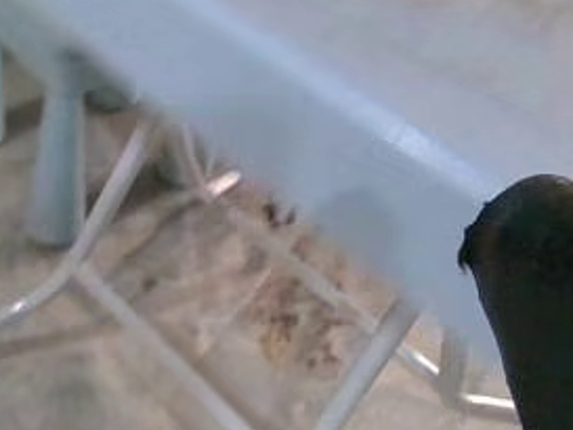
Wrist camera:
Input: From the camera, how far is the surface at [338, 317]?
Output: ~1.207m
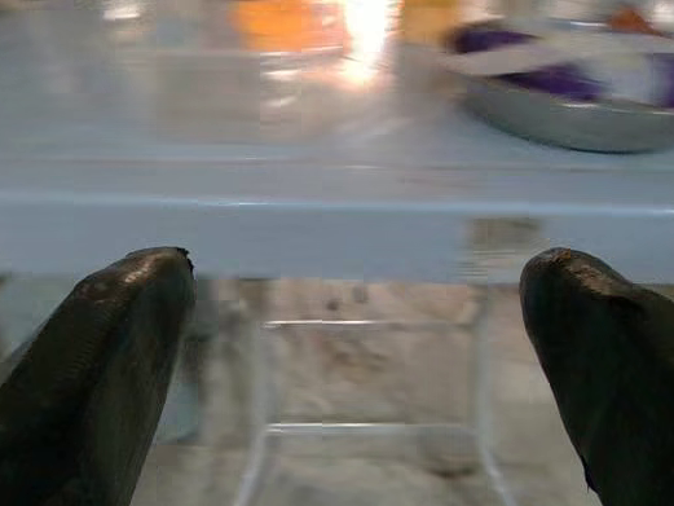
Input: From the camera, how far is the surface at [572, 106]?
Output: ~0.239m
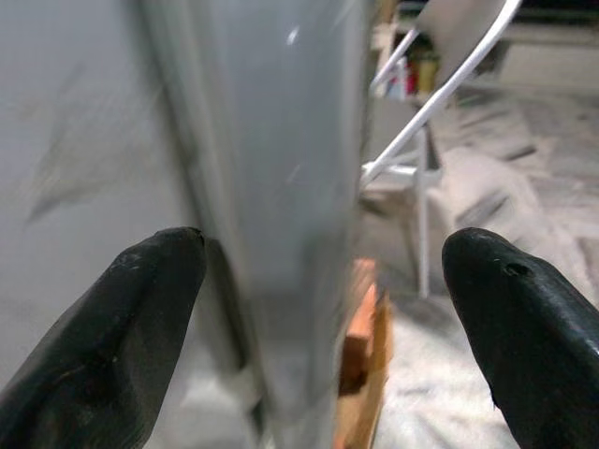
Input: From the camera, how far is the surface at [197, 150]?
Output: ~0.092m
